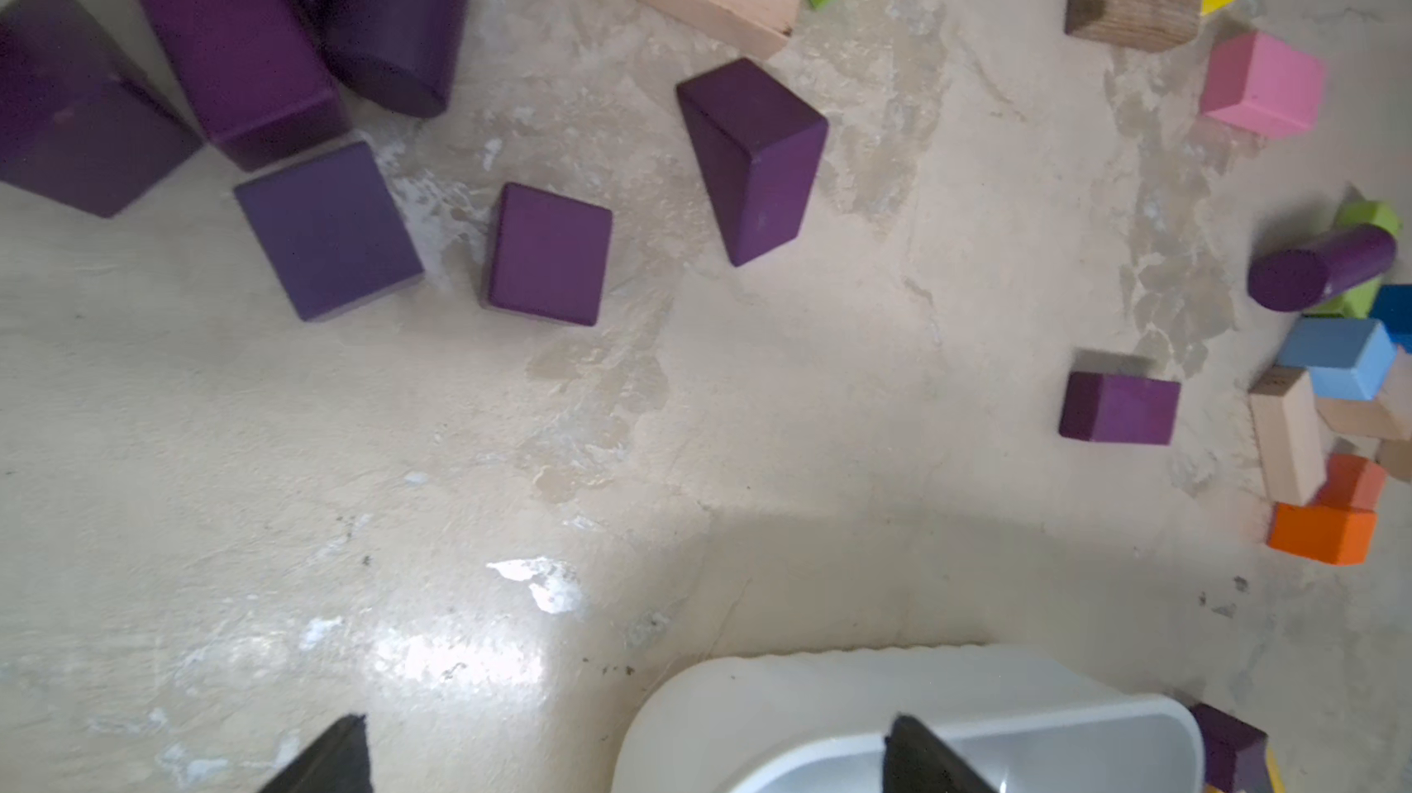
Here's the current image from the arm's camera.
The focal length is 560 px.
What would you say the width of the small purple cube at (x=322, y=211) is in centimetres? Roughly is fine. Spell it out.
three centimetres
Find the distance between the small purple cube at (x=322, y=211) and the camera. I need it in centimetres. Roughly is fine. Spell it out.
thirteen centimetres
